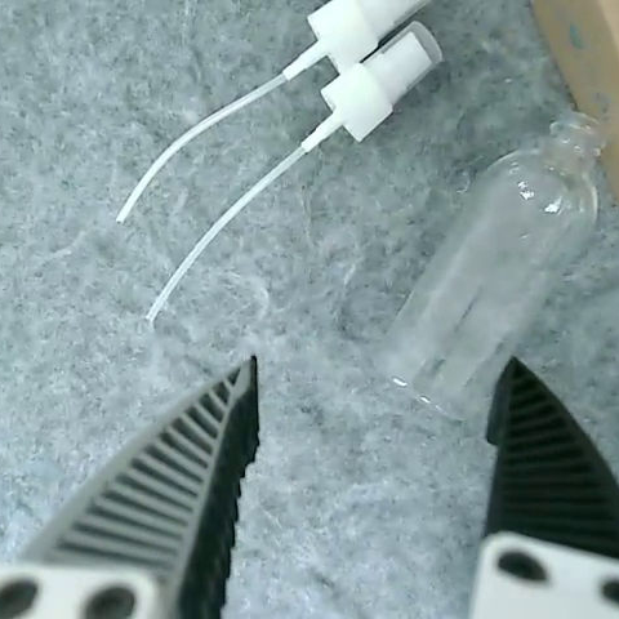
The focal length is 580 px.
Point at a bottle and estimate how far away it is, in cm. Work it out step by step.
Location: (490, 277)
Opposite edges: (412, 391), (592, 120)
Size in the image = √((592 − 412)² + (391 − 120)²) = 325 px
True size ≈ 11.9 cm
Depth = focal length × true size / size in the image = 580 × 11.9 / 325 = 21.2 cm
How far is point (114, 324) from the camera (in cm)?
24.6
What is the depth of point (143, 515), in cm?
8.7
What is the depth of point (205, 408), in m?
0.112
